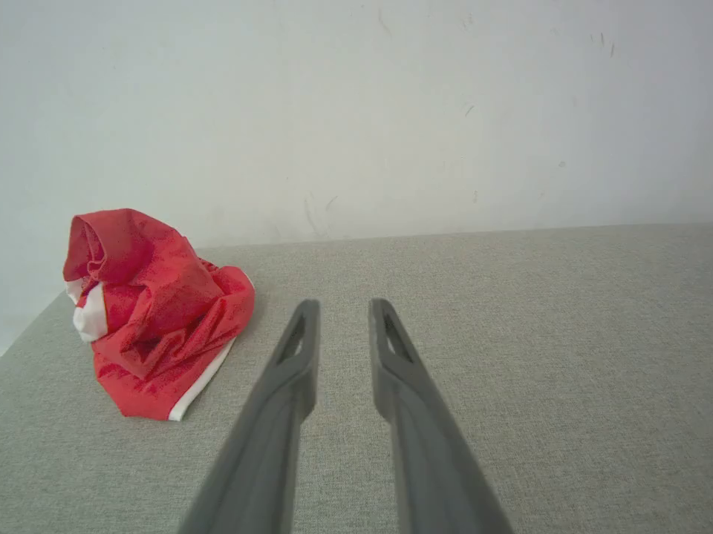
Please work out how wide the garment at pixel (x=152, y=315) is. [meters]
0.142 m.
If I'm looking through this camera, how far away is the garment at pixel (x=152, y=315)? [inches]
9.6 in.
